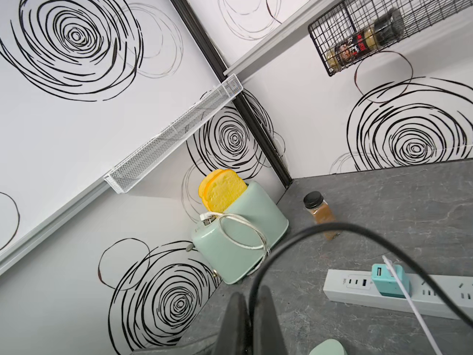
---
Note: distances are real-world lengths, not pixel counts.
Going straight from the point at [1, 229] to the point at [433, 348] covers 76.6cm.
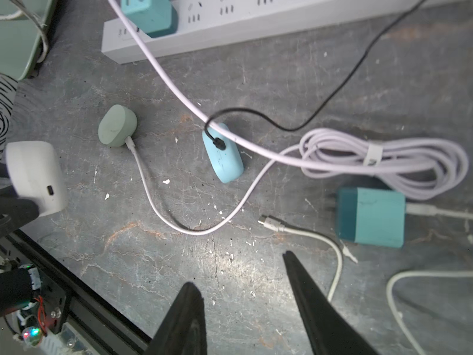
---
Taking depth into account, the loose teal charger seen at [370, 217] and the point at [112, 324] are 32.9cm apart.
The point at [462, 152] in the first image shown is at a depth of 52.2cm.
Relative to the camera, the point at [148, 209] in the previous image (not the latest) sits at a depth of 68.8cm.
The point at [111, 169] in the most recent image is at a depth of 30.4cm.
